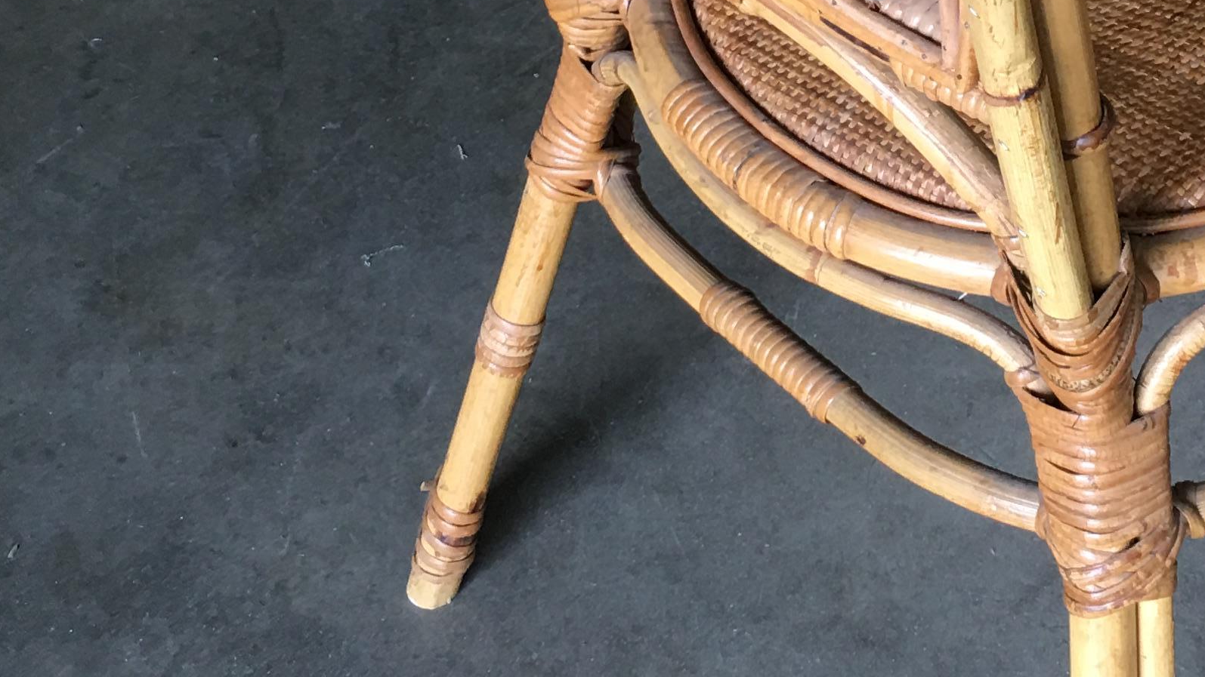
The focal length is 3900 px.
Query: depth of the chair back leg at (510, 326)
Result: 6.1 feet
